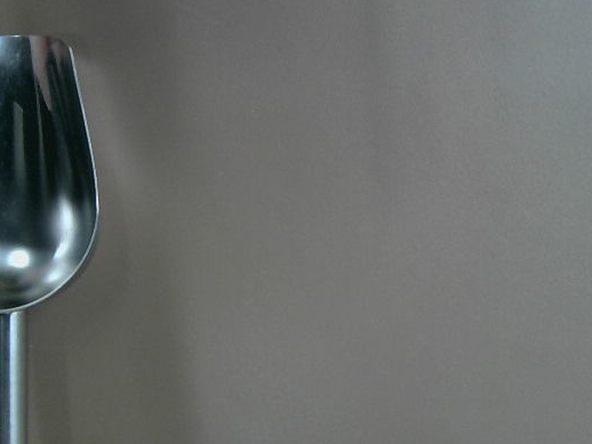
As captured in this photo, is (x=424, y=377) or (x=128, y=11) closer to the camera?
(x=128, y=11)

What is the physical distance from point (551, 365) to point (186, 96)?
0.265 meters

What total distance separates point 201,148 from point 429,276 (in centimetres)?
15.0

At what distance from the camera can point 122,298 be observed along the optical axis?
30.3 centimetres

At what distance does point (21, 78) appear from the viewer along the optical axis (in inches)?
10.84

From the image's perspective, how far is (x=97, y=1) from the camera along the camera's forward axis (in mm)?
288

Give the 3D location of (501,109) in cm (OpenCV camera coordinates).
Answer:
(11.6, -6.4, 30.1)

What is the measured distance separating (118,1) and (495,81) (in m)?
0.214

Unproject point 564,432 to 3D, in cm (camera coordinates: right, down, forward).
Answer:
(16.2, 12.7, 32.0)

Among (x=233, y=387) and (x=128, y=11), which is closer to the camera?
(x=128, y=11)

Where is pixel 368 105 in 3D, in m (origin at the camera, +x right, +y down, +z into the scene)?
(0.041, -0.066, 0.298)

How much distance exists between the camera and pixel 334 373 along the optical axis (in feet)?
1.023

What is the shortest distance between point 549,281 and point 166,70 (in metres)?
0.251

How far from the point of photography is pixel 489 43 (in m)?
0.297

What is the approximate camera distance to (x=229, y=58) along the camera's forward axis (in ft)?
0.962

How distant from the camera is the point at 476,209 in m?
0.306

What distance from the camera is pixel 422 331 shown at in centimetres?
31.1

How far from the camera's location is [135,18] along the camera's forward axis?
28.9 centimetres

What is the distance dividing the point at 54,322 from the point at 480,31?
29.3 cm

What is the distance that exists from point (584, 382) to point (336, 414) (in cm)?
15.0
